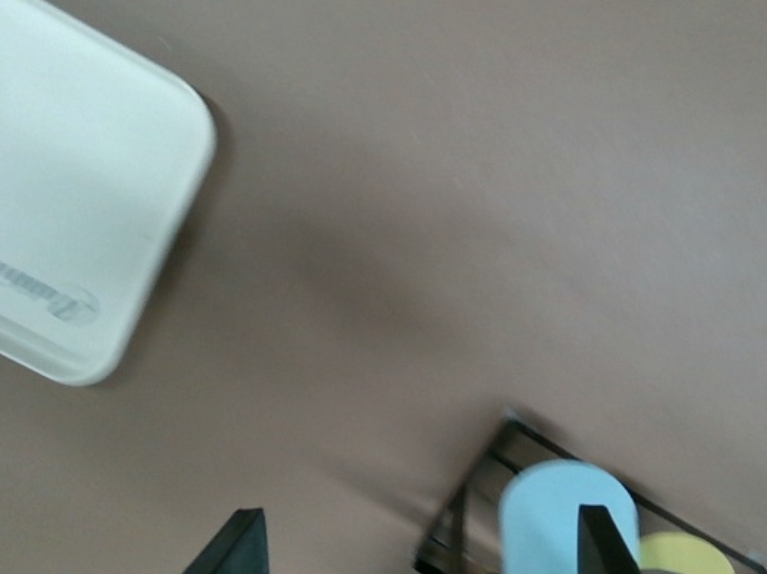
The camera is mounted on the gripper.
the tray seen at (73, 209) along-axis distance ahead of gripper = 21.8 cm
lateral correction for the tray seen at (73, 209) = left
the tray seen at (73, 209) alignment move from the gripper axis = 24.4 cm to the left, 10.7 cm up
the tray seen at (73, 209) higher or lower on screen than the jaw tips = higher
